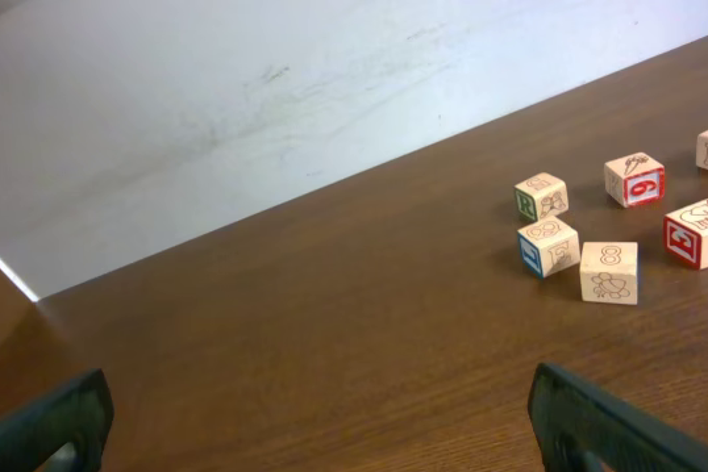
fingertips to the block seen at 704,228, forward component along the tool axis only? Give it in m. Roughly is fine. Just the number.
0.17
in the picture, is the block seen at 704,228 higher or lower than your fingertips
Higher
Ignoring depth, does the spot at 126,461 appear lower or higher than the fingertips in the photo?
Lower
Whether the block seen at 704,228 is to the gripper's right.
Yep
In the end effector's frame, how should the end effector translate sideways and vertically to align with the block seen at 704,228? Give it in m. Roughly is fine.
0.24 right, 0.04 down
